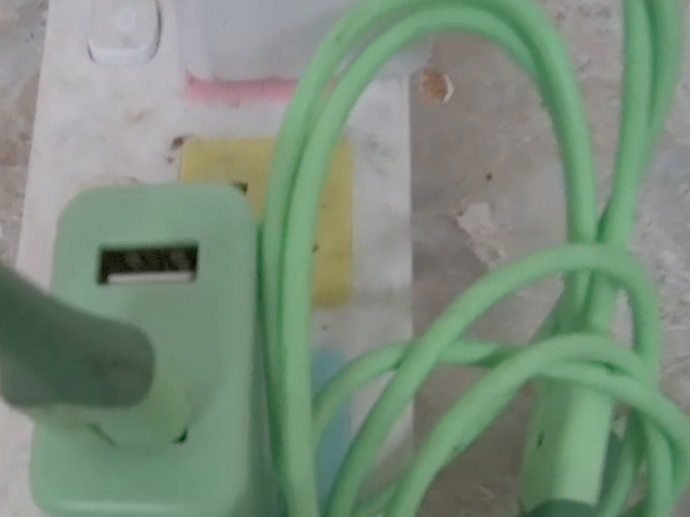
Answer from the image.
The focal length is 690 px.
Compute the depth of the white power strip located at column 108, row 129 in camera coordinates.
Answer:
0.144 meters
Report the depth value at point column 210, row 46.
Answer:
0.139 meters
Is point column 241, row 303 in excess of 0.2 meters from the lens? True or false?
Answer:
false
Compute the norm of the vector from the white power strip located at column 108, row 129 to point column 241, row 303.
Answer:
0.080 meters
